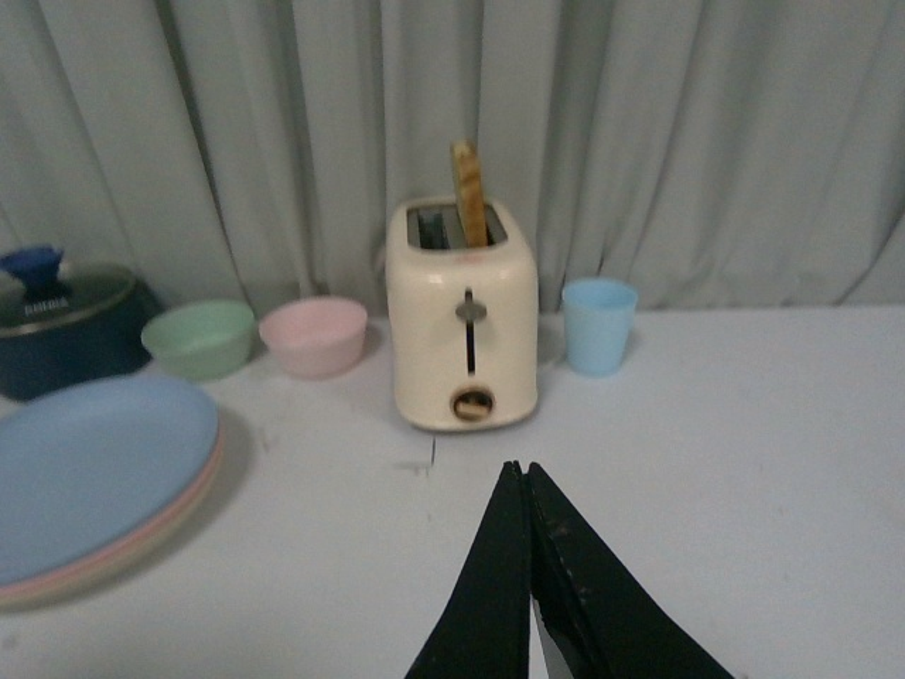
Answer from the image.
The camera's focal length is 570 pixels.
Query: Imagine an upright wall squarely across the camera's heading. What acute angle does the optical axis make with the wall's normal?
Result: Approximately 30 deg.
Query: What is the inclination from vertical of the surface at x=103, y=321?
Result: Approximately 1 deg.
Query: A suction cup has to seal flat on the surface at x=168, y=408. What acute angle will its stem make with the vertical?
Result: Approximately 47 deg.
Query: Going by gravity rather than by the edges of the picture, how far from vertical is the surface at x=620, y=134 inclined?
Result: Approximately 6 deg.
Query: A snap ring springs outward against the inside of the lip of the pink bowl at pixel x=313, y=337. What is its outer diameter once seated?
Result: Approximately 109 millimeters.
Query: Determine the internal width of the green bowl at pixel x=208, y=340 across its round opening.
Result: Approximately 105 millimeters.
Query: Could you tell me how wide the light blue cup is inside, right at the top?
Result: Approximately 72 millimeters.
